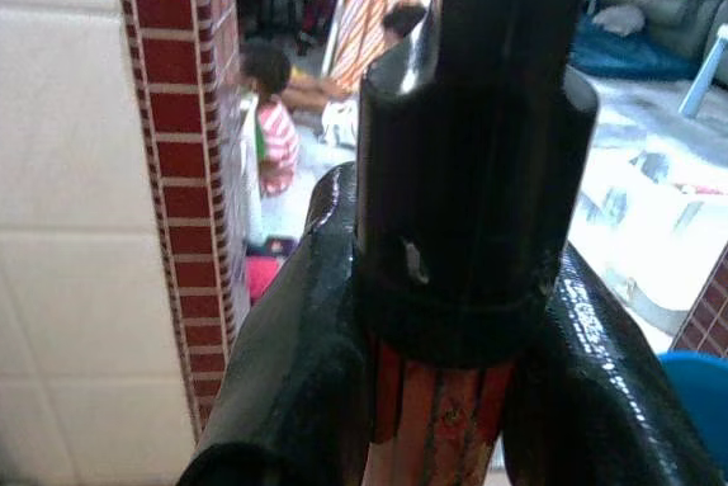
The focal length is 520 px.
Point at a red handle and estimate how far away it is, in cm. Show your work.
Pixel: (436, 420)
Opposite edges: (378, 417), (499, 433)
Span in the image = √((499 - 378)² + (433 - 417)²) = 122 px
Actual span ≈ 1.6 cm
Depth = focal length × actual span / span in the image = 520 × 1.6 / 122 = 6.8 cm
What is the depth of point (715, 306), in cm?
96.2
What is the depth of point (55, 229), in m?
0.54
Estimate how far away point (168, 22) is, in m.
0.44
